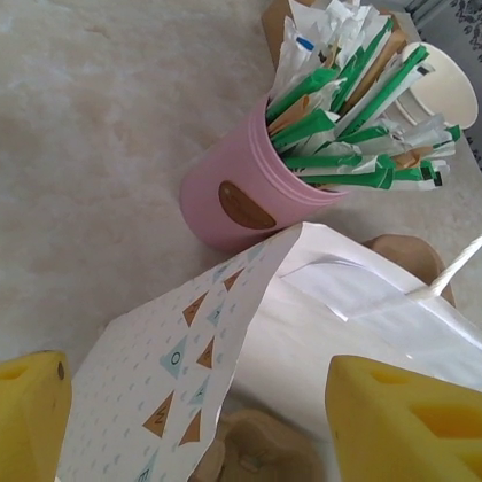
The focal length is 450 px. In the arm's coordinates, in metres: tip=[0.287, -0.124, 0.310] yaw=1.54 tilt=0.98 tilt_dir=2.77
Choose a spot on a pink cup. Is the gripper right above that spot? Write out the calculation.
Pink cup: pixel (240, 195)
Where the gripper would land: (22, 409)
Error right in the picture ≈ 0.134 m
Error up in the picture ≈ 0.162 m
Picture right, in the arm's axes = (cos(yaw), sin(yaw)) = (cos(1.54), sin(1.54)) = (0.031, 1.000)
Picture up, in the arm's axes = (-sin(yaw), cos(yaw)) = (-1.000, 0.031)
Move = error right × picture right + error up × picture up = 0.134 × (0.031, 1.000) + 0.162 × (-1.000, 0.031) = (-0.158, 0.139) m
Target = tip + move = (0.287, -0.124) + (-0.158, 0.139) = (0.129, 0.015) m
Distance to move = √((-0.158)² + 0.139²) = 0.210 m
Lined up (within 0.02 m)? 0.210 ≥ 0.02, so no
